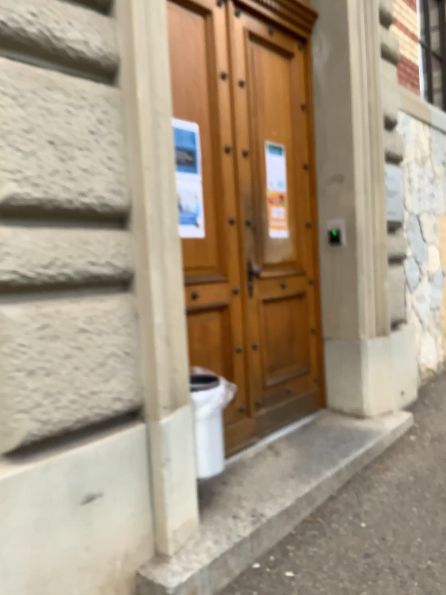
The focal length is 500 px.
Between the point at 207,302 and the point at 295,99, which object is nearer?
the point at 207,302

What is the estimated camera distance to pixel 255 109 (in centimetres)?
316

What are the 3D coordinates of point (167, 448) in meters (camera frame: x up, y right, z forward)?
(-0.63, -0.22, 2.00)

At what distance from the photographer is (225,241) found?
2895mm

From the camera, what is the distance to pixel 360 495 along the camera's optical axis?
105 inches

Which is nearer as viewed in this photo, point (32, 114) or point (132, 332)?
point (32, 114)

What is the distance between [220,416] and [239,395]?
0.25 metres

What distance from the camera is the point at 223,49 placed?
289 centimetres

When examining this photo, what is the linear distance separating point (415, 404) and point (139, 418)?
276 cm

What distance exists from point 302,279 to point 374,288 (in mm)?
497

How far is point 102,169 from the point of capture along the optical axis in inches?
71.1

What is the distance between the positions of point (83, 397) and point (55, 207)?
26.2 inches

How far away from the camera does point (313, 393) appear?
3.59 metres

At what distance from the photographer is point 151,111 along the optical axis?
1949 mm

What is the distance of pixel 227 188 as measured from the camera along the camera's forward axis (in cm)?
291

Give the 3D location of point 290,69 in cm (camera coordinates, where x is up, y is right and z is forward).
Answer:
(153, 47, 349)

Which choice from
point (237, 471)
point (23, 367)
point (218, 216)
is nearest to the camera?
point (23, 367)

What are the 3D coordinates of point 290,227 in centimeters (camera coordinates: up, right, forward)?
(44, 47, 346)

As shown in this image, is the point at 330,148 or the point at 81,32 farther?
the point at 330,148

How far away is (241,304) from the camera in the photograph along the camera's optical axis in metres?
3.01

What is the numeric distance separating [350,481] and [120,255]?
1879 millimetres

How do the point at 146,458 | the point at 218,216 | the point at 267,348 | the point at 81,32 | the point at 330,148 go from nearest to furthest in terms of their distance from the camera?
the point at 81,32 < the point at 146,458 < the point at 218,216 < the point at 267,348 < the point at 330,148

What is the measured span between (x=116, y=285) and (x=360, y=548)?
1.56m
